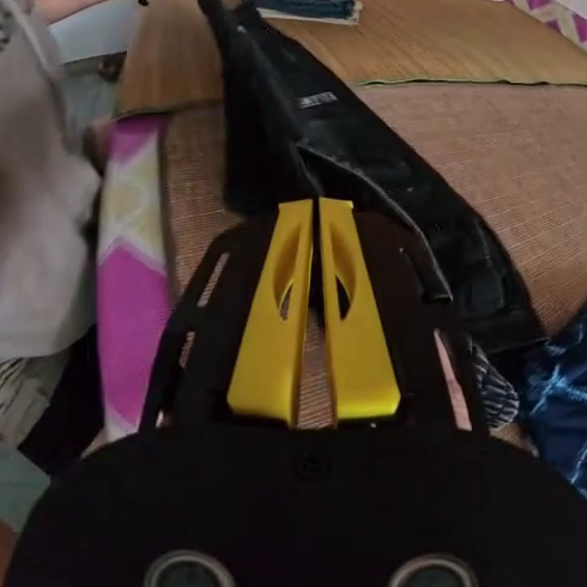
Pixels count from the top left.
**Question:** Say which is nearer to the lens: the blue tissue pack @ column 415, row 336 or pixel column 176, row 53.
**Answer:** not visible

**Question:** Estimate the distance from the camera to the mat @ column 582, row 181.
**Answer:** 667 millimeters

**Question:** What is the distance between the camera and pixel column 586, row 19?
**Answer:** 1044 millimeters

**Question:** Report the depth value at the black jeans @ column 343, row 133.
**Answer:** 632 millimeters

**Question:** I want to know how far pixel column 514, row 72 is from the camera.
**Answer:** 889 millimeters

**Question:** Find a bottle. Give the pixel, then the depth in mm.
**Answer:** not found

